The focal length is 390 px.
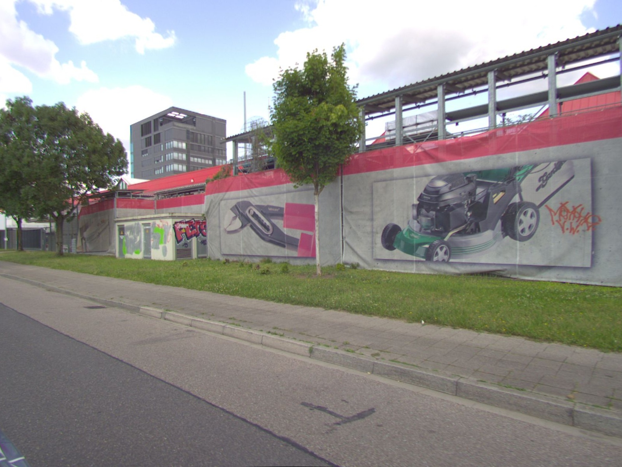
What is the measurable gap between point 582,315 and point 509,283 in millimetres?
3875

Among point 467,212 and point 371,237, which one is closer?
point 467,212

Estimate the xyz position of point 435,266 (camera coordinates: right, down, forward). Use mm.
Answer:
(3752, 971, 11906)

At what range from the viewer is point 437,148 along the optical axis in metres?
11.8

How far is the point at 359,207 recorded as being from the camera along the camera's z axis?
44.9ft

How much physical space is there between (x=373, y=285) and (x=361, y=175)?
4.69 metres

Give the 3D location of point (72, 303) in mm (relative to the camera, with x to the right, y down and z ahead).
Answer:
(-6721, 1911, 10631)

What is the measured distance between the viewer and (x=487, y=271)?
428 inches

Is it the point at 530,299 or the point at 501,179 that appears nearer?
the point at 530,299

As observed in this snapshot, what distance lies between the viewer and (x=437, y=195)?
469 inches

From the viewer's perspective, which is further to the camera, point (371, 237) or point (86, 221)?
point (86, 221)

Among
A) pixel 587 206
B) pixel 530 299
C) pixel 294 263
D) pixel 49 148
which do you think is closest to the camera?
pixel 530 299

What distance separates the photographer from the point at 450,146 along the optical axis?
1153 cm

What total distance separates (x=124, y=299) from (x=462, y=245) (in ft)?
31.8

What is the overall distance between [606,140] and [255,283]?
364 inches

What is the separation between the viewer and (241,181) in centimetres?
1774

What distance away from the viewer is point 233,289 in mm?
10369

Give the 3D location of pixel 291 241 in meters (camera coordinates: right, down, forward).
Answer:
(-0.80, 0.32, 15.76)

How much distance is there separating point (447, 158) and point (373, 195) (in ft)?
8.91

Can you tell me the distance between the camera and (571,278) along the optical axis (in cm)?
962

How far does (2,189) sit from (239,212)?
16175 millimetres

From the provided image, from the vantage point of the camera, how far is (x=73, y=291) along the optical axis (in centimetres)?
1249

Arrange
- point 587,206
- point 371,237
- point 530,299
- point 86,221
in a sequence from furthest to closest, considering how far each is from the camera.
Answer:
point 86,221, point 371,237, point 587,206, point 530,299
